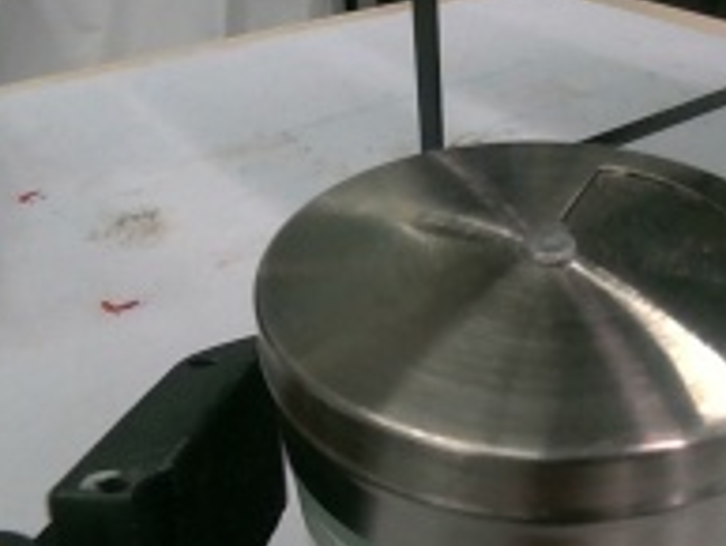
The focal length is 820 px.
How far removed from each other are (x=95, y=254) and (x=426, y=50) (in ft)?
0.421

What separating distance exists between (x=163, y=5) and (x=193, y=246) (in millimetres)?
1464

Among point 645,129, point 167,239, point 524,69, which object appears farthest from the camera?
point 524,69

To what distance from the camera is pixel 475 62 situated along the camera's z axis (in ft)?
1.427

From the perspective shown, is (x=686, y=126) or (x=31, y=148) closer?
(x=686, y=126)

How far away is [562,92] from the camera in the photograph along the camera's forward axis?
38.7cm

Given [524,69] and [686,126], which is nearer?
[686,126]

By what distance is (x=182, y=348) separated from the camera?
0.236 m

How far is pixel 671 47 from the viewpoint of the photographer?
435mm

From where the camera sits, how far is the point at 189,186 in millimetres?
327

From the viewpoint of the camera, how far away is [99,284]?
0.887 feet

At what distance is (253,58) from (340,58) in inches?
1.84

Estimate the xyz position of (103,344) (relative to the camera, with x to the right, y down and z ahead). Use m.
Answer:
(-0.072, 0.021, 0.242)

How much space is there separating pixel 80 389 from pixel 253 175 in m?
0.131

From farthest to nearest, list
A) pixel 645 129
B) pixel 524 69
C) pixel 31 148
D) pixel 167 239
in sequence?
pixel 524 69 > pixel 31 148 > pixel 645 129 > pixel 167 239

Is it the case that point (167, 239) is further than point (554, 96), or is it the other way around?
point (554, 96)

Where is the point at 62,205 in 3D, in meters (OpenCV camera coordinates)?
(-0.109, -0.024, 0.322)

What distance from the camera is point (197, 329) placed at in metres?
0.243

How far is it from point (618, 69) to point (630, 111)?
5.6 centimetres

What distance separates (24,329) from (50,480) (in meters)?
0.069

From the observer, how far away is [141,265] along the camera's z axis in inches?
10.97

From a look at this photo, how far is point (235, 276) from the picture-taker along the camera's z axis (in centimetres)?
26.7

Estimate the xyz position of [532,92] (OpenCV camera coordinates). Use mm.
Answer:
(81, -86, 390)
